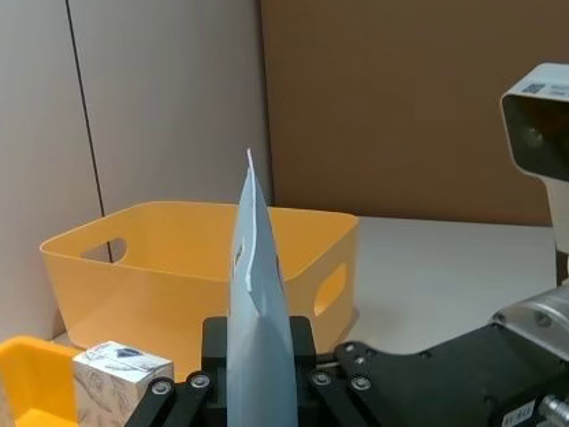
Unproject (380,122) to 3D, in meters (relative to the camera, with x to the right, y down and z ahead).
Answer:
(0.157, -0.149, 0.910)

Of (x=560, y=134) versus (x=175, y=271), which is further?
(x=175, y=271)

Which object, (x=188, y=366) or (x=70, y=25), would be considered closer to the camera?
(x=188, y=366)

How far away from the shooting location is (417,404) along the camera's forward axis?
218 millimetres

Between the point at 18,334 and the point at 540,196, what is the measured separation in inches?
28.83

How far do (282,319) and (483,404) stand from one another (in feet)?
0.402

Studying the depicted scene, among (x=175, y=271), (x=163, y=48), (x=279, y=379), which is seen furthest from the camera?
(x=163, y=48)

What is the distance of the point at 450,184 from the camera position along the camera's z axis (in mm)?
884

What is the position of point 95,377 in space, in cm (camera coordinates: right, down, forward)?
(-12.1, 10.4, 33.0)

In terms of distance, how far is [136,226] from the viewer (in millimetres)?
670

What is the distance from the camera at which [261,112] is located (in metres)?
1.037

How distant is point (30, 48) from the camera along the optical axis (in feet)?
1.786

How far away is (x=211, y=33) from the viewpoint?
858 mm

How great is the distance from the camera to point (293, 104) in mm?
982

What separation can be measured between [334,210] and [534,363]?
762 millimetres

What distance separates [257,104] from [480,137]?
399mm

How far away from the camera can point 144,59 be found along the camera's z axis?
2.334 feet

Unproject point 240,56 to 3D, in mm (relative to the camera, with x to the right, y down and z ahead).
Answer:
(-79, -273, 946)

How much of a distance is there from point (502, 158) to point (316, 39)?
1.162 feet

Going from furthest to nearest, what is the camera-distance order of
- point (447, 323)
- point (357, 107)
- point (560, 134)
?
point (357, 107) > point (447, 323) > point (560, 134)

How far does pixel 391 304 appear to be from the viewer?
636 mm

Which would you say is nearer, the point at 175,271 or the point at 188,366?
the point at 188,366

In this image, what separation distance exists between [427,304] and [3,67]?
521mm
